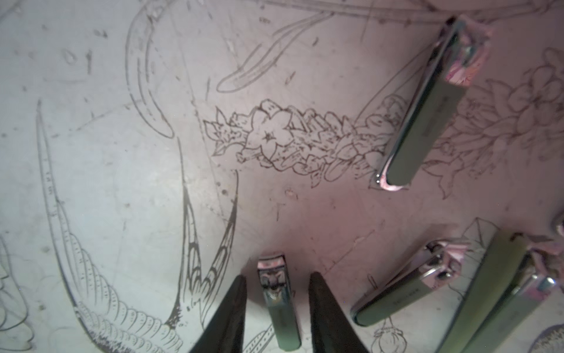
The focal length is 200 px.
gripper to the long clipper seen at (461, 50): go left or go right? Return JSON.
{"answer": "right"}
In the wrist view, how should the gripper be shifted to sit in line with the small clipper seen at (273, 270), in centimeters? Return JSON. Use signs: + is right and down.
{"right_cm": -0.3, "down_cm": -1.2}
vertical distance from gripper axis to the long clipper seen at (461, 50) (tool frame), in centimeters? Return JSON. Positive means down.
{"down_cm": -9.2}
Is the long clipper seen at (461, 50) beyond where the jaws end up after a 2 cm advance along their pointing direction? Return JSON.
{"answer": false}
